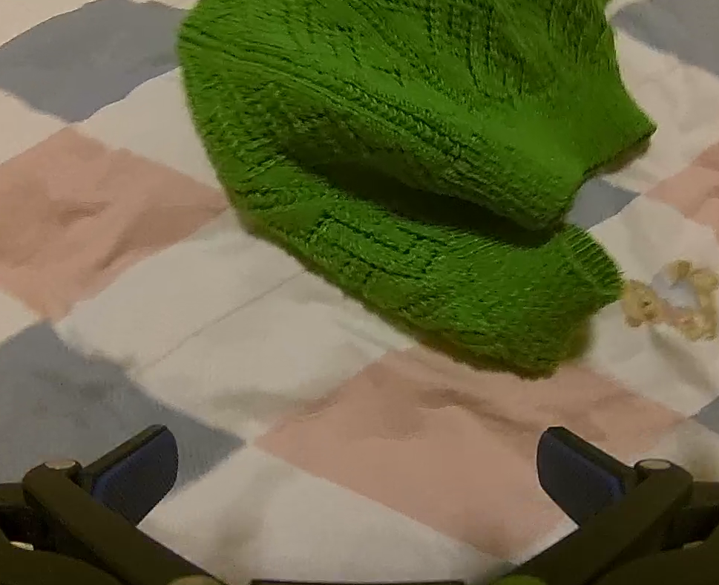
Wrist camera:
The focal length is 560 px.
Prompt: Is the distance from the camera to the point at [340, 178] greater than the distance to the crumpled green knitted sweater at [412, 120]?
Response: yes

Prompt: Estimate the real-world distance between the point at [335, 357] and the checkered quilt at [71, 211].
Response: That's roughly 0.181 m.

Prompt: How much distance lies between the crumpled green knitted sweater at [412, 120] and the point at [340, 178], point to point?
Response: Around 0.054 m, point to point.

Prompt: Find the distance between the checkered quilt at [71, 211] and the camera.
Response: Around 0.297 m.

